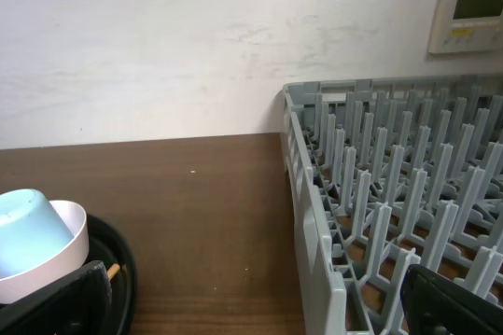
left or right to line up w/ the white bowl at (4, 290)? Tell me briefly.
With the gripper as reference, the white bowl at (4, 290) sits to the left.
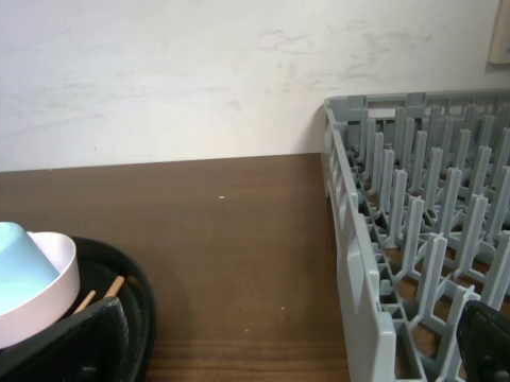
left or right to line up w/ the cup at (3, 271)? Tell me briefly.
With the gripper as reference, the cup at (3, 271) sits to the left.
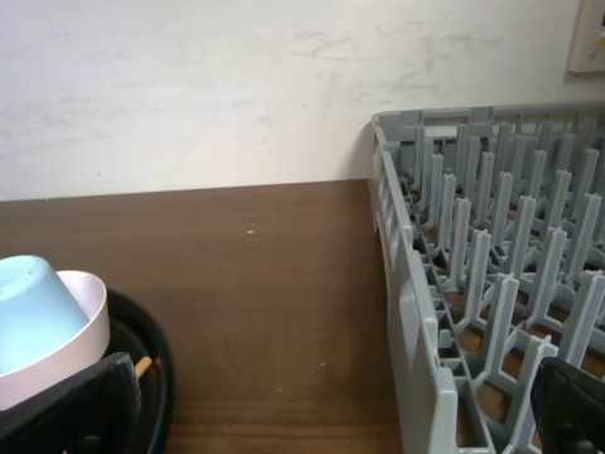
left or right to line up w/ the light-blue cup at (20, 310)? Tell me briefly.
With the gripper as reference, the light-blue cup at (20, 310) sits to the left.
